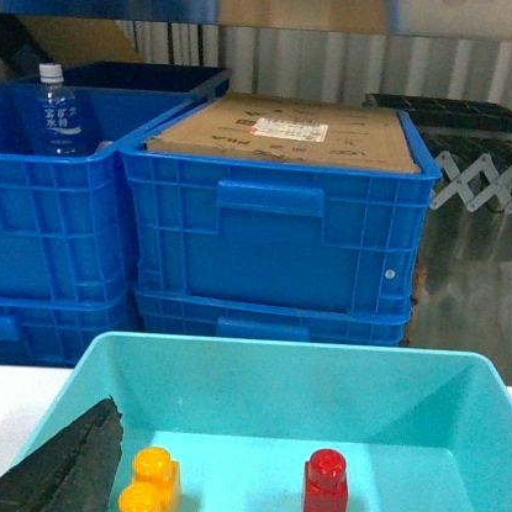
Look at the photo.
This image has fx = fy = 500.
gripper tip distance to the red block: 27.0 cm.
gripper tip distance to the yellow two-stud brick: 24.6 cm.
